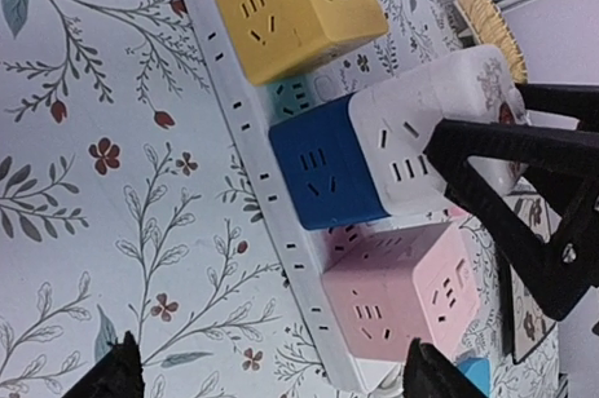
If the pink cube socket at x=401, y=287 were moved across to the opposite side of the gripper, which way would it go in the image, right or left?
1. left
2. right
1
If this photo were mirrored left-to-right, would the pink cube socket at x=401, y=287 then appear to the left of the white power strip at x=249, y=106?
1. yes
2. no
1
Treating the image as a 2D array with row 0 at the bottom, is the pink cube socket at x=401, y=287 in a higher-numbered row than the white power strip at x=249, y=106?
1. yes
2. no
2
